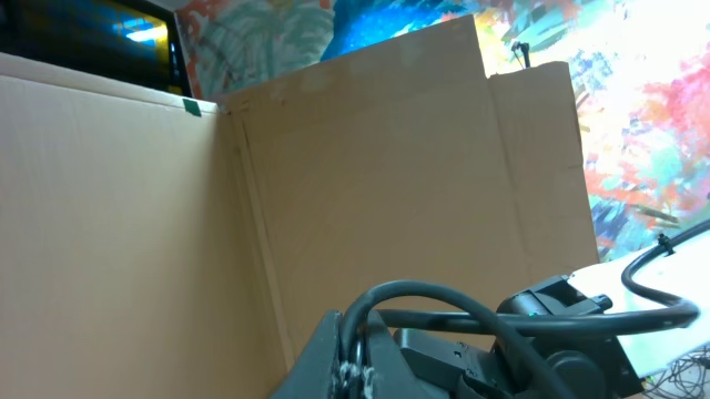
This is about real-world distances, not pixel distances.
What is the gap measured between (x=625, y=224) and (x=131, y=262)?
2.562 metres

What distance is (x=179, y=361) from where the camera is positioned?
69.3 centimetres

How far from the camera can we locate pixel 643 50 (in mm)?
2053

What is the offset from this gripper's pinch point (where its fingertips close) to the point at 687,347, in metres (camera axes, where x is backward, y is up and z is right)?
(-0.127, -0.058, 0.208)

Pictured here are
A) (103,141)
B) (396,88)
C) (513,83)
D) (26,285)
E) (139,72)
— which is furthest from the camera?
(139,72)

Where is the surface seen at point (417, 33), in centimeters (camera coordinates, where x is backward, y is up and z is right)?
(-81.6, 38.0, 14.1)

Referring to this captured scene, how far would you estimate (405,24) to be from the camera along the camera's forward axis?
8.783 feet

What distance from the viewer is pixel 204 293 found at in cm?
79.0

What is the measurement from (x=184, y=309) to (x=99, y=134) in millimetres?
371

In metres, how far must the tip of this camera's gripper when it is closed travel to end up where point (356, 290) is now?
0.853

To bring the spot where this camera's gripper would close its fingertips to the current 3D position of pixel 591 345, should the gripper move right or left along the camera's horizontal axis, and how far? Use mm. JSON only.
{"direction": "right", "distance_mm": 148}

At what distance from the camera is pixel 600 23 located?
2.119m

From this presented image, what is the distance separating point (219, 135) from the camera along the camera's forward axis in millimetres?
961

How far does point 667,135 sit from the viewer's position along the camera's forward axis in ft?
6.739

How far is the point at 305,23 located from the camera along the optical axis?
119.42 inches

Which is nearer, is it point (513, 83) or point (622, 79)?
point (513, 83)

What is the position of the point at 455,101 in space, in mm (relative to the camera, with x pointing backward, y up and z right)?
(-801, 221, 223)

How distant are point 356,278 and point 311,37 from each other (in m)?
2.655

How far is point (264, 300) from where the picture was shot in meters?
0.993

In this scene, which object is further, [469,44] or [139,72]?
[139,72]

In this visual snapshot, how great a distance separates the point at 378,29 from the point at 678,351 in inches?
114.72

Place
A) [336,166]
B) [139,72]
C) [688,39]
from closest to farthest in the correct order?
[336,166]
[688,39]
[139,72]

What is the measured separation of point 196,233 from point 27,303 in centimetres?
34.3

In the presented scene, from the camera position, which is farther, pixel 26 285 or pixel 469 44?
pixel 469 44

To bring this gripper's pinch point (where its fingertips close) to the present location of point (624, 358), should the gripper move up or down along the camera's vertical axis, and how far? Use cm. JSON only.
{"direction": "down", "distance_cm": 6.4}

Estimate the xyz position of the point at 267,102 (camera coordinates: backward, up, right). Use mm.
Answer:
(-963, 263, -235)

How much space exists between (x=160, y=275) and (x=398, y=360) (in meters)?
0.746
